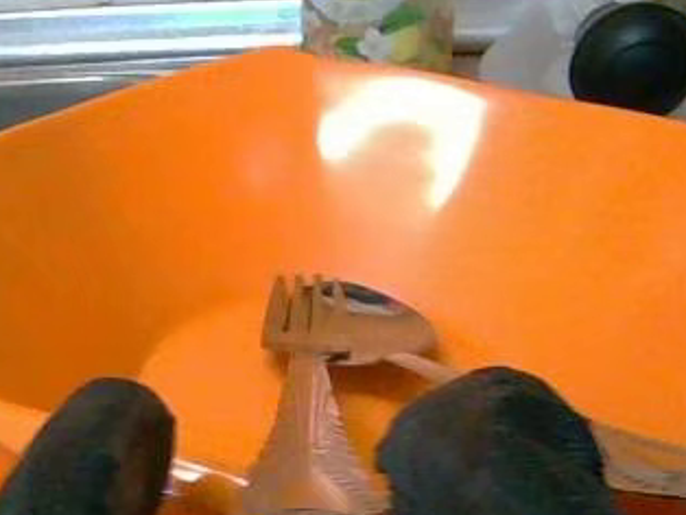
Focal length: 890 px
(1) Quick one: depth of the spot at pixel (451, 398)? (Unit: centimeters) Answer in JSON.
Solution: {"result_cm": 9.6}
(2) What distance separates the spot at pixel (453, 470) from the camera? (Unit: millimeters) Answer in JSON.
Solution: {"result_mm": 83}
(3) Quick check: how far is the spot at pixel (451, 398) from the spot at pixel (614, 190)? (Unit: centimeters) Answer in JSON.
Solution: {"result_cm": 15.3}
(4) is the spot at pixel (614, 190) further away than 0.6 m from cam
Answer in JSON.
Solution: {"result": false}
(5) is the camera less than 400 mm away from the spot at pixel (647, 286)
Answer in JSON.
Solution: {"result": true}
